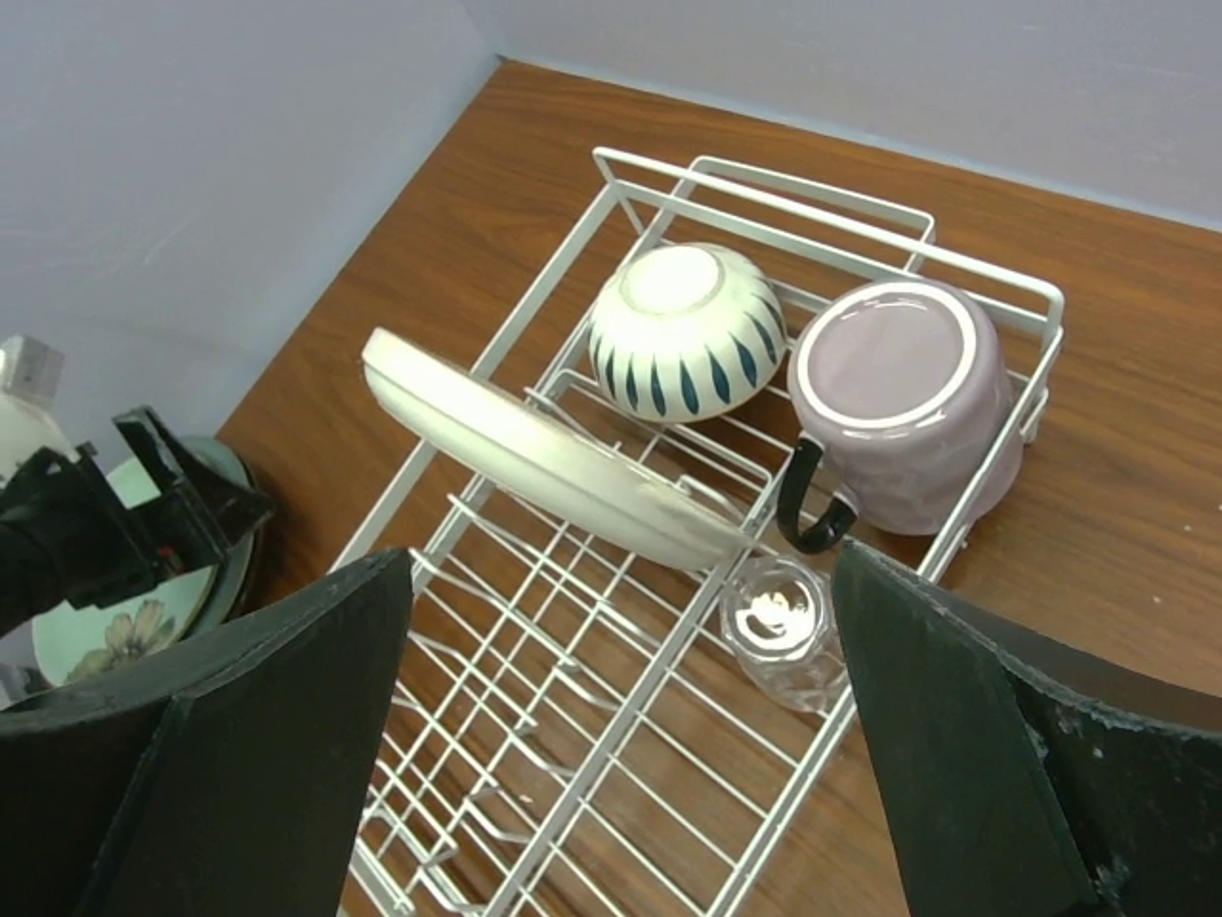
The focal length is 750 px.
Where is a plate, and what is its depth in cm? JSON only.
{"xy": [558, 469], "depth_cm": 25.1}
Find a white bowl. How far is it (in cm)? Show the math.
Position in the image: (684, 323)
Opposite edges: (590, 332), (783, 332)
Span in pixels = 783 - 590 = 193 px
Actual span ≈ 10.2 cm
Distance = focal length * actual span / span in pixels = 750 * 10.2 / 193 = 39.6 cm
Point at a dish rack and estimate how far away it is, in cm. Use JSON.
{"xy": [541, 759], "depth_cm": 42.8}
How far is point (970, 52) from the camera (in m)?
0.41
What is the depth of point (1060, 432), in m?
0.39
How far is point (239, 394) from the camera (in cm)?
69.7
